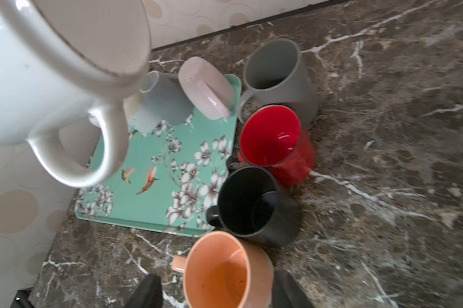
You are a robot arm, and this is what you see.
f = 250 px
Looking at the image, the black mug @ (x=258, y=212) is positioned relative to the white mug @ (x=26, y=33) in this vertical direction: down.
The correct sideways move for the gripper to line up with the teal floral tray @ (x=162, y=192) is to the left.
With the black mug @ (x=258, y=212) as reference, camera depth of the white mug @ (x=26, y=33): closer.
If the grey mug @ (x=282, y=64) were picked up and set down at the teal floral tray @ (x=162, y=192), it would have traveled across the image to the left.
To reach the teal floral tray @ (x=162, y=192), the red mug @ (x=275, y=143) would have to move horizontally in the image, toward the left.
